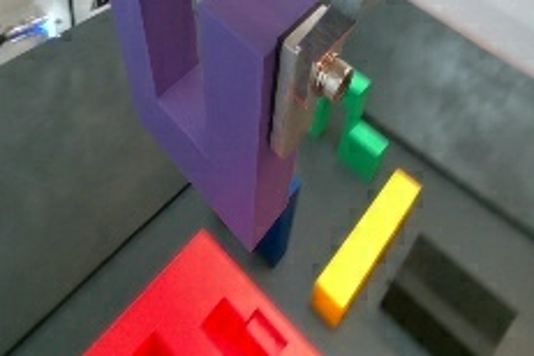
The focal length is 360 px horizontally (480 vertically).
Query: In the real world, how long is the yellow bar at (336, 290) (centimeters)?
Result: Around 20.7cm
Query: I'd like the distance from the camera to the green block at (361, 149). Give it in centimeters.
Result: Around 53.8cm
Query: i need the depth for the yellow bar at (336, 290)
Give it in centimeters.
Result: Around 41.0cm
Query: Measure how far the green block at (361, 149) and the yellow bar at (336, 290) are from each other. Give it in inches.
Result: Around 7.7in
